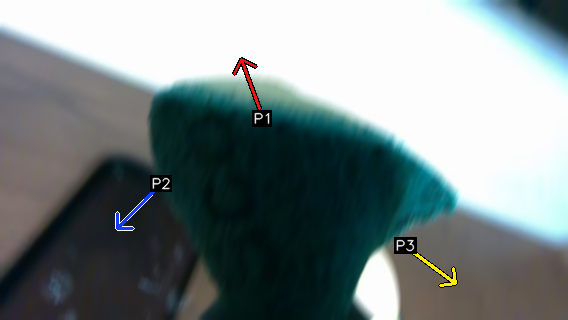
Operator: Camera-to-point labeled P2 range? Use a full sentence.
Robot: In this image, the depth of the point labeled P2 is roughly 400mm.
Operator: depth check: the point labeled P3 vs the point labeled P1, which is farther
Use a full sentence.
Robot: Comparing the point labeled P1 and the point labeled P3, the more distant object is the point labeled P3.
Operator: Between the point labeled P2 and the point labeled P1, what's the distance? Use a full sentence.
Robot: The distance from the point labeled P2 to the point labeled P1 is 314mm.
